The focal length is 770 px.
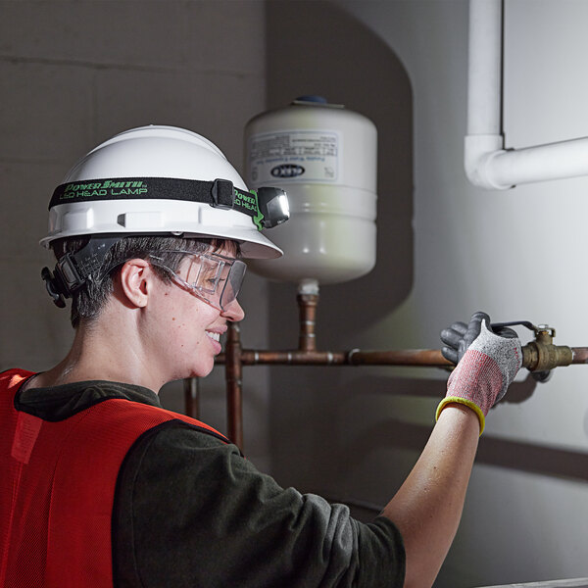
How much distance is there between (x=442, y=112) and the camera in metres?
1.87

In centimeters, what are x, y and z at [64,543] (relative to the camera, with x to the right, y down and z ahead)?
(-23, 25, 77)

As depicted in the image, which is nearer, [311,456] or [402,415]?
[402,415]

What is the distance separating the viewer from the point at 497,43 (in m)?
1.61

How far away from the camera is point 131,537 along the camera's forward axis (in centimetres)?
74

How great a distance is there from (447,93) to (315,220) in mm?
453

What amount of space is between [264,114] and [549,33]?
657mm

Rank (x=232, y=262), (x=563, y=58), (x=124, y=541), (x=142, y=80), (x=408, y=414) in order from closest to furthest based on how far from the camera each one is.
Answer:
(x=124, y=541) → (x=232, y=262) → (x=563, y=58) → (x=408, y=414) → (x=142, y=80)

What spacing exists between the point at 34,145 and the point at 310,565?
192 cm

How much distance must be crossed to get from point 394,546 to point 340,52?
5.73ft

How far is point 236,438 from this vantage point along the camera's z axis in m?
2.03

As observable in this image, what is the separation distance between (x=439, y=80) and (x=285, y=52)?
74 cm

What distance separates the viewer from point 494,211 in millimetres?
1678

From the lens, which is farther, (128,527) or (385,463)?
(385,463)

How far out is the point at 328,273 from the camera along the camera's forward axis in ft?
6.02

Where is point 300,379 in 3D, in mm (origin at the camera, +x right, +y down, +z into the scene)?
(20, 271, 2438)

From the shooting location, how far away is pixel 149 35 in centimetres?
244

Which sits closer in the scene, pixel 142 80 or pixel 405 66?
pixel 405 66

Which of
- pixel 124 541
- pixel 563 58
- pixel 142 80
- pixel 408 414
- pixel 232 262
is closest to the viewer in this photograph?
pixel 124 541

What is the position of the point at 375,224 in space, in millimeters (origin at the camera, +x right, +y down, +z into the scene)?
(213, -180, 2014)

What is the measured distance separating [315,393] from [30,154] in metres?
1.13

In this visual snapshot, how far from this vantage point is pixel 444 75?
186 cm

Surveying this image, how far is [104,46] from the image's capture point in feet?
7.86
